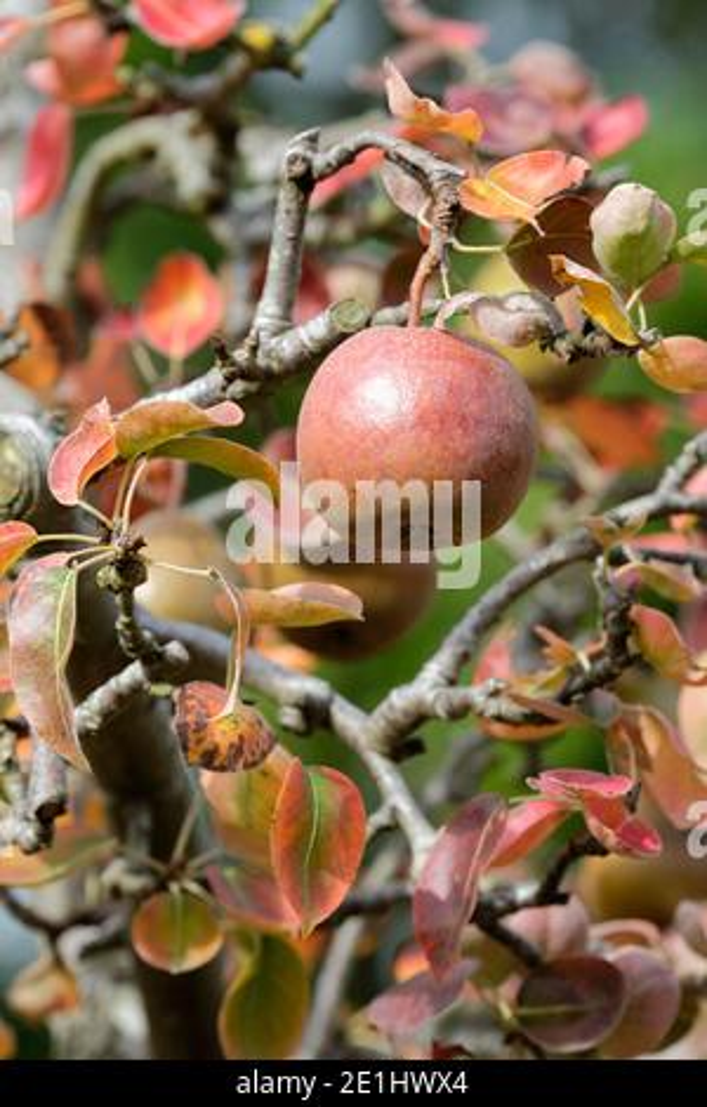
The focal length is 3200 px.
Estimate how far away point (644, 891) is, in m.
1.282
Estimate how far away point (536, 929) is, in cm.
111.5
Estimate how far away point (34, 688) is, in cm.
91.8
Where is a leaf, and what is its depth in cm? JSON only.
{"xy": [45, 651], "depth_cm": 92.3}
